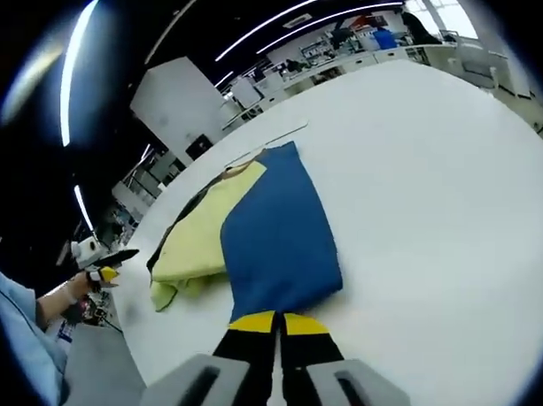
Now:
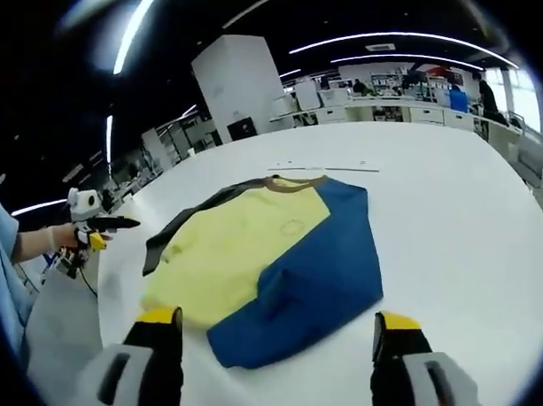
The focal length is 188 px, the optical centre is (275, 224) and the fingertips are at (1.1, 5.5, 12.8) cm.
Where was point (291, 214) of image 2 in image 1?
[242, 187]
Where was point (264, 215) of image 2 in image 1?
[224, 199]
